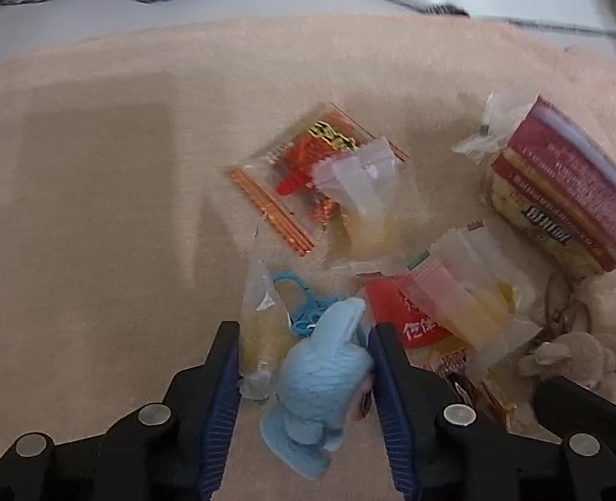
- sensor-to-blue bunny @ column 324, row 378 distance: 9.8 cm
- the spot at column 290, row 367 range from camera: 10.2 cm
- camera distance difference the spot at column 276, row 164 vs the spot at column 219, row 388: 7.5 cm
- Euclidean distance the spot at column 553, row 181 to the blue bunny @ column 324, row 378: 11.1 cm
